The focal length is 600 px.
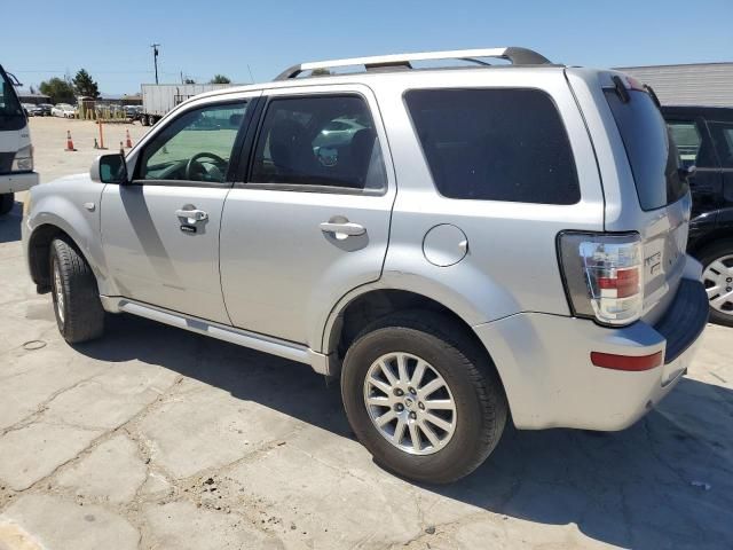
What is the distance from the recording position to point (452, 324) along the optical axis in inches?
107

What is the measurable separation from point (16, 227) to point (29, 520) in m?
7.69

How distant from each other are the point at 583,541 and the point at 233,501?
1.59m

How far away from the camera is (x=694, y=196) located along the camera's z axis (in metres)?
5.33

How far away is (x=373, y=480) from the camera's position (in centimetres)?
302

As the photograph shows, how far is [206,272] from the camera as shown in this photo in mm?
3545

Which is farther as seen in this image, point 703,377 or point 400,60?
point 703,377

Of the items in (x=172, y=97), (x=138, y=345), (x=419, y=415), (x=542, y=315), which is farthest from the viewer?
(x=172, y=97)

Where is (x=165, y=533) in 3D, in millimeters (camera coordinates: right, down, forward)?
(-879, 1130, 2641)

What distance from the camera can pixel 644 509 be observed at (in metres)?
2.82

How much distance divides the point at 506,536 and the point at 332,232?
1584 mm

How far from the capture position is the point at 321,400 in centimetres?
384

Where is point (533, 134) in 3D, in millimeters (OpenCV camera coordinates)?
(690, -581, 2500)

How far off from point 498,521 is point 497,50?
2.20 m

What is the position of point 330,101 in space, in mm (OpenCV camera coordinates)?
(-189, -909, 3164)

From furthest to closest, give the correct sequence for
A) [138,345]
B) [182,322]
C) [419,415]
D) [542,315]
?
1. [138,345]
2. [182,322]
3. [419,415]
4. [542,315]

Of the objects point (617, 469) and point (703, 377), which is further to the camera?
point (703, 377)

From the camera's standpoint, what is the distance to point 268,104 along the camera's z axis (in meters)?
3.39

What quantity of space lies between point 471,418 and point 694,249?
12.2 feet

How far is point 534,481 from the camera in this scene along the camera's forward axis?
9.91 ft

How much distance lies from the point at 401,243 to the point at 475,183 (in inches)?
16.5

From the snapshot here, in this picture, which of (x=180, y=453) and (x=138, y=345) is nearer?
(x=180, y=453)

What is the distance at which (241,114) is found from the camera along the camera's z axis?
3.50 m
